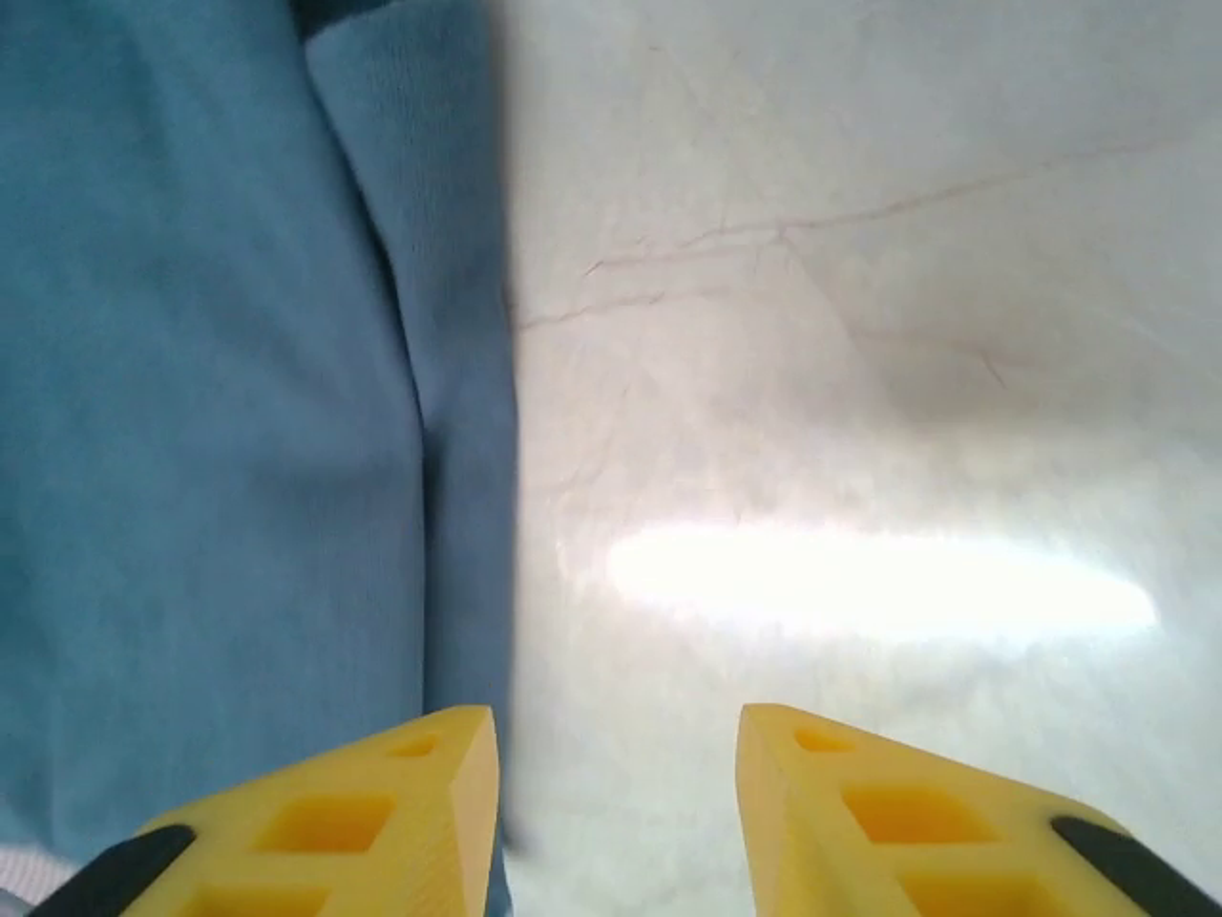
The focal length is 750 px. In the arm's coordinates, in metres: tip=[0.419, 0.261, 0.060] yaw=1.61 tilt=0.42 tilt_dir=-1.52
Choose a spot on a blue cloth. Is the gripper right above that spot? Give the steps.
Blue cloth: at (260, 425)
Where the gripper would land: (723, 546)
Offset right in the image ≈ -0.093 m
Offset up in the image ≈ 0.014 m
Image right, in the arm's axes = (cos(yaw), sin(yaw)) = (cos(1.61), sin(1.61)) = (-0.039, 0.999)
Image up, in the arm's axes = (-sin(yaw), cos(yaw)) = (-0.999, -0.039)
Move = offset right · image right + offset up · image up = -0.093 · (-0.039, 0.999) + 0.014 · (-0.999, -0.039) = (-0.010, -0.093) m
New position = tip + move = (0.419, 0.261) + (-0.010, -0.093) = (0.409, 0.168) m
Length of the move = √((-0.010)² + (-0.093)²) = 0.094 m
Lined up (within 0.02 m)? 0.094 ≥ 0.02, so no
